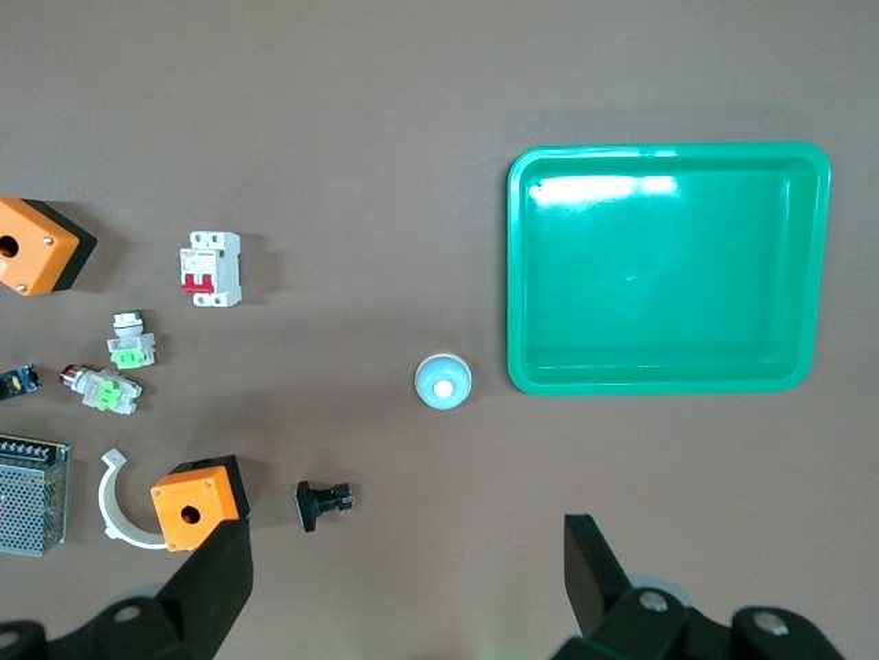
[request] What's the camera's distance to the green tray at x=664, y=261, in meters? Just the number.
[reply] 0.591
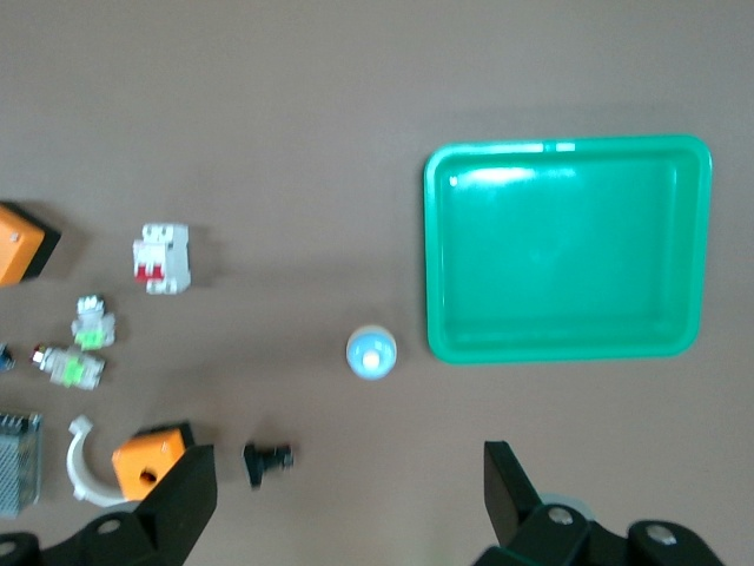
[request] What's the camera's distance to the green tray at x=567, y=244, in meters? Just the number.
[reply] 0.570
